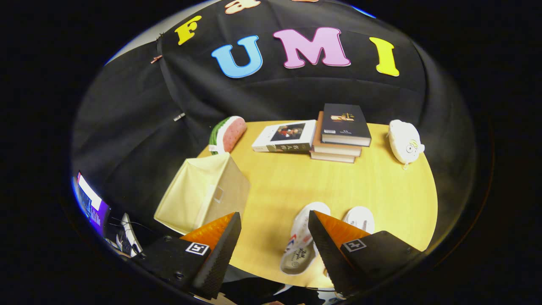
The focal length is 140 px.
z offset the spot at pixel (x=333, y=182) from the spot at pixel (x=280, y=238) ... 94 mm.
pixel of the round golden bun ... No round golden bun in this image.
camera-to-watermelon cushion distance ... 658 mm.
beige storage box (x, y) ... (x=203, y=192)
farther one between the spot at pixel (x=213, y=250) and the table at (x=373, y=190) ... The table at (x=373, y=190).
